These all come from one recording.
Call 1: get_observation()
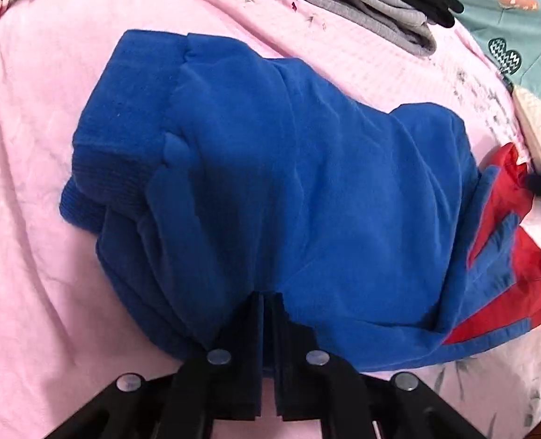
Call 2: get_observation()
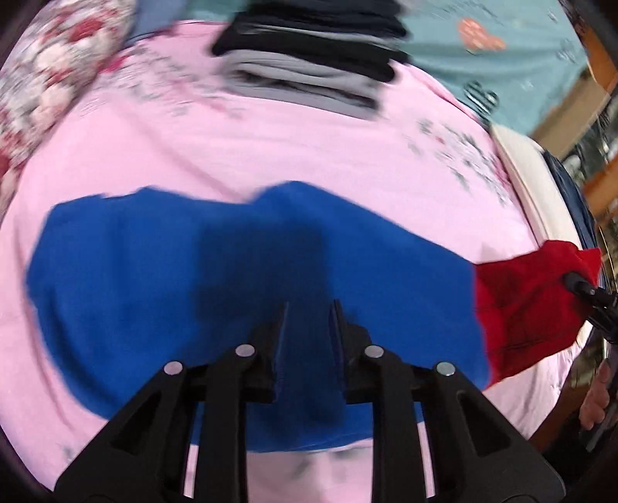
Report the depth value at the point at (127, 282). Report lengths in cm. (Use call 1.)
10.1

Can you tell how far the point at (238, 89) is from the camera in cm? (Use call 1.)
11.1

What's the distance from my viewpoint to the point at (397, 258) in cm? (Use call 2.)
19.0

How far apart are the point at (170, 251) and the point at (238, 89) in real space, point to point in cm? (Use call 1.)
7.1

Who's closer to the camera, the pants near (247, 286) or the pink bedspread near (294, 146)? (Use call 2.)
pants

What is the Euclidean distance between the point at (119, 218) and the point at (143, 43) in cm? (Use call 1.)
8.1

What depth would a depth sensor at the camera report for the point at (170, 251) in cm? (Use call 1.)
9.1

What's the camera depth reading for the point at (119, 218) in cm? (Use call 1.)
9.9

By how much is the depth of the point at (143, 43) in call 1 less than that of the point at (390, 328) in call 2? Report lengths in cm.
5.8

